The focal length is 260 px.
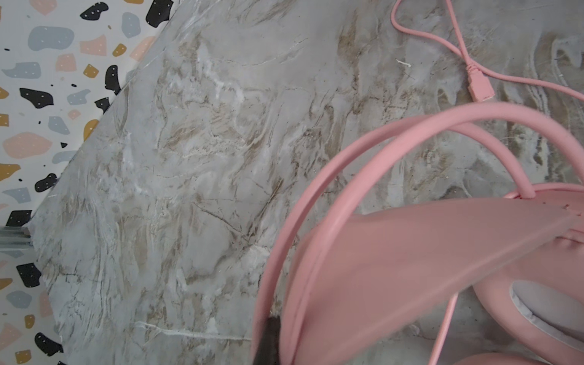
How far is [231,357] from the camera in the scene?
29.0cm

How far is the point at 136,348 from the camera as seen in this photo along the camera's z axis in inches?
13.70

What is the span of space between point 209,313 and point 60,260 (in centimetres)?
34.3

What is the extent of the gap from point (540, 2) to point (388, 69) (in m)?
0.137

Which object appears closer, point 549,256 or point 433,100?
point 549,256

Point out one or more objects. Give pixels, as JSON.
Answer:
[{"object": "headband", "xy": [407, 255]}]

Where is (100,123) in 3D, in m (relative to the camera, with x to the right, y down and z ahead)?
(-0.361, -0.104, 0.489)

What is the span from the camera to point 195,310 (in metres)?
0.321

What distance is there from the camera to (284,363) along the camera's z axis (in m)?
0.067

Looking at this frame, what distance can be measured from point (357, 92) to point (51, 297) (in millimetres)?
589

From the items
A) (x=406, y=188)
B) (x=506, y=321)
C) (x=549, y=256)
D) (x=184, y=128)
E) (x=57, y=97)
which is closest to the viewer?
(x=549, y=256)

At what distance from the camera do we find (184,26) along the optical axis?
1.464 ft

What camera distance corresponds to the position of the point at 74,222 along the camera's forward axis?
0.461m

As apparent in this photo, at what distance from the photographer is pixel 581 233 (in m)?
0.109

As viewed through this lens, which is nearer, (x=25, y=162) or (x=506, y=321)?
(x=506, y=321)

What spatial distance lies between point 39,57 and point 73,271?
1.081ft

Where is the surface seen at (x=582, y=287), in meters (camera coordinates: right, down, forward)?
(0.127, 0.043, 0.110)

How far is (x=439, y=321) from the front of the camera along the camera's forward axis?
0.220 m
